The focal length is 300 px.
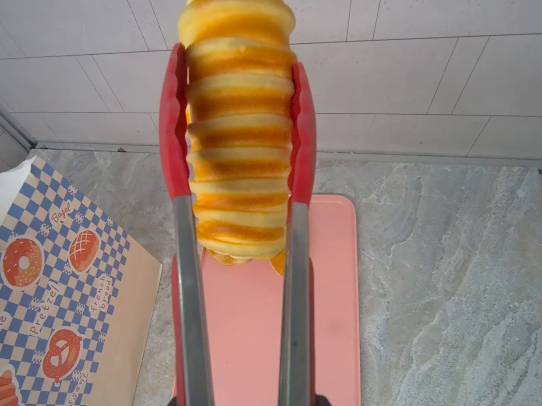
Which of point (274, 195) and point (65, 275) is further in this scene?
point (65, 275)

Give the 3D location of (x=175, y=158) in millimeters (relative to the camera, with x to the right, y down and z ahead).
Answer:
(-33, -14, 102)

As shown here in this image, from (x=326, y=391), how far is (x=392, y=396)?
3.46 inches

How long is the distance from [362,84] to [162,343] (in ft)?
1.708

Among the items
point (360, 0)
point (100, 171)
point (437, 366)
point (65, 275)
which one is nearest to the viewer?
point (65, 275)

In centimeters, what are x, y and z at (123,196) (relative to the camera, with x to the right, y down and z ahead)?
(-32.1, -1.0, 62.1)

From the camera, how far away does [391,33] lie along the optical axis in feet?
1.547

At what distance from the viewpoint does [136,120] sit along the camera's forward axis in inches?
26.53

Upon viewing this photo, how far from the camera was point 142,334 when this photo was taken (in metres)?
0.442

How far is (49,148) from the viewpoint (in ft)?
2.458

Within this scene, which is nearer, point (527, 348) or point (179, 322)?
point (179, 322)

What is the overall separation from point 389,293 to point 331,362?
0.137m

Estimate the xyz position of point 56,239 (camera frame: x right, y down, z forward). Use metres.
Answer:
(-0.241, 0.039, 0.311)

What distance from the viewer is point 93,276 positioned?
354 mm

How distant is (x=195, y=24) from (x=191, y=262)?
0.094 metres

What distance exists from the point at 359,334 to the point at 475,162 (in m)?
0.375

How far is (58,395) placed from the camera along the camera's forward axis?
283 millimetres

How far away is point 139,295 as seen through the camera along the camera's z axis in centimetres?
44.2

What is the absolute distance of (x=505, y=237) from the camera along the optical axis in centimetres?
49.7

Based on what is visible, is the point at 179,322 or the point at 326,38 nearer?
the point at 179,322

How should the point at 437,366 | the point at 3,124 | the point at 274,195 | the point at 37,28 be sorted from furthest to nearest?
the point at 3,124
the point at 37,28
the point at 437,366
the point at 274,195

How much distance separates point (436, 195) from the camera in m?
0.551

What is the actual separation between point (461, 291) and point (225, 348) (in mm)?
368
